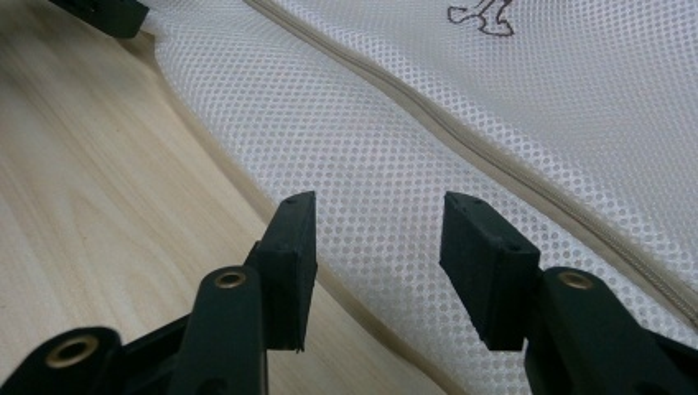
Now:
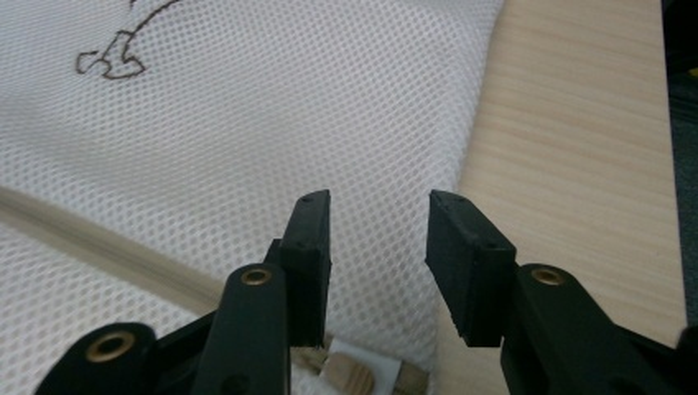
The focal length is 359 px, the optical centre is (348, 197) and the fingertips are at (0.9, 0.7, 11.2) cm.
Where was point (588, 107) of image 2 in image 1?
out of view
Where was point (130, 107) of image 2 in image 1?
[503, 61]
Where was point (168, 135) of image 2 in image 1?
[540, 94]
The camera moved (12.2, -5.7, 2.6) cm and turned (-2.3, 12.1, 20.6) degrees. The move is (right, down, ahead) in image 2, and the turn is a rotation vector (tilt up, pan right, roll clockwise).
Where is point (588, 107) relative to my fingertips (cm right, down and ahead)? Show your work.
Same point in image 1: out of view, so can't triangulate
Depth ≈ 19.3 cm
Right of the camera = (x - centre x) · depth / focal length = (588 - 348) · 19.3 / 359 = 12.9 cm
Down from the camera = (y - centre y) · depth / focal length = (107 - 197) · 19.3 / 359 = -4.8 cm
Offset = (right, down, depth) - fingertips = (12.9, -4.8, 19.3) - (0.9, 0.7, 11.2) = (12.0, -5.5, 8.1) cm
If I closed now, would that point be between the fingertips? no
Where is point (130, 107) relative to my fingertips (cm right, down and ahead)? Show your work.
Same point in image 1: (503, 61)
Lens distortion: small
With the camera's turn undone = (503, 61) rotated by (2.3, -12.1, -20.6) degrees = (366, 20)
Disparity in x = 366 - 130 = 236 px
Pixels from centre = 366 - 348 = 18 px
Depth = (focal length · move right - pixels from centre · move ahead) / disparity = (359 · 12.2 - 18 · 2.6) / 236 = (4379.8 - 46.8) / 236 = 4333 / 236 = 18.4 cm
Right of the camera = (x - centre x) · depth / focal length = (130 - 348) · 18.4 / 359 = -11.2 cm
Down from the camera = (y - centre y) · depth / focal length = (107 - 197) · 18.4 / 359 = -4.6 cm
Offset = (right, down, depth) - fingertips = (-11.2, -4.6, 18.4) - (0.9, 0.7, 11.2) = (-12.1, -5.3, 7.2) cm
If I closed now, would that point be between the fingertips? no
